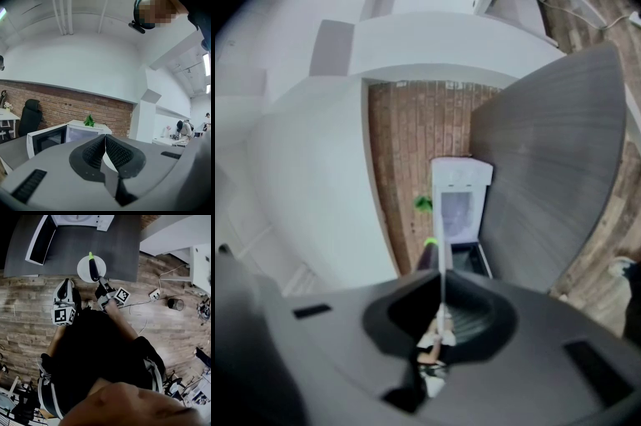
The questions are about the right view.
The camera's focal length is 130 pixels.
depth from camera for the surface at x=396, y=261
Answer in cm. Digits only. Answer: 134
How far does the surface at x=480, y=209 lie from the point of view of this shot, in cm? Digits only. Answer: 56
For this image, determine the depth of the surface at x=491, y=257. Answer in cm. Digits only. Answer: 50
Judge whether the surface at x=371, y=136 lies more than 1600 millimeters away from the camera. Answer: no
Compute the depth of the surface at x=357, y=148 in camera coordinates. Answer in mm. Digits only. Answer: 667
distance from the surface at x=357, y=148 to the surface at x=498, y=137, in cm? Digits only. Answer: 75
